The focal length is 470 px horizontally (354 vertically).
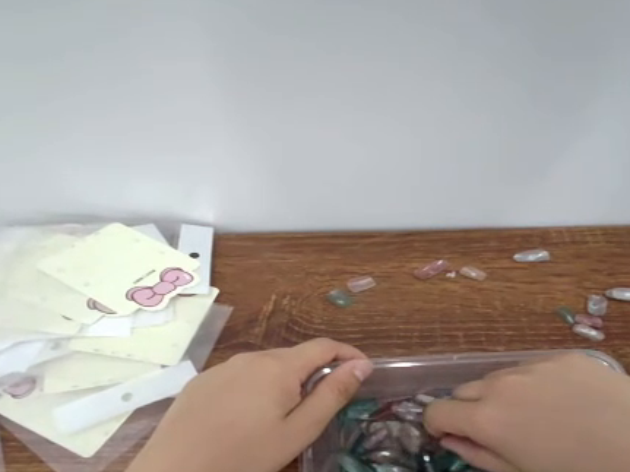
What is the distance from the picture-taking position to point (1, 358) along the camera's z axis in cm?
28.9

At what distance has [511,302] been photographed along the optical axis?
317 millimetres

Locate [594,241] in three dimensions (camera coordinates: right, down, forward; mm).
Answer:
(213, 7, 352)

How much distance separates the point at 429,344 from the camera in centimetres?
29.7

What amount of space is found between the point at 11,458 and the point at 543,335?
356mm

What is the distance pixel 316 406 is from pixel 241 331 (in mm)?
131

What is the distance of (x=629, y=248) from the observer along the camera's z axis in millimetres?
347

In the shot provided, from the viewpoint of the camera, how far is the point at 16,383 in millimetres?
304

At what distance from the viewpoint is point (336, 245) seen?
370 mm

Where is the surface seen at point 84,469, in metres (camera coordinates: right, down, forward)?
(-0.140, 0.185, 0.253)

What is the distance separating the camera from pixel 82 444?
265 mm

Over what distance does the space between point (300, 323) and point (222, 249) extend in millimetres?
108

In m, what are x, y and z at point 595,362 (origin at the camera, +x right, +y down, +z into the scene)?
(0.125, 0.073, 0.191)

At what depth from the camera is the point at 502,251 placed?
35.4 cm

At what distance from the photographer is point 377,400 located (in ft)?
0.869

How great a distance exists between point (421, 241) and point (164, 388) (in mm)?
232
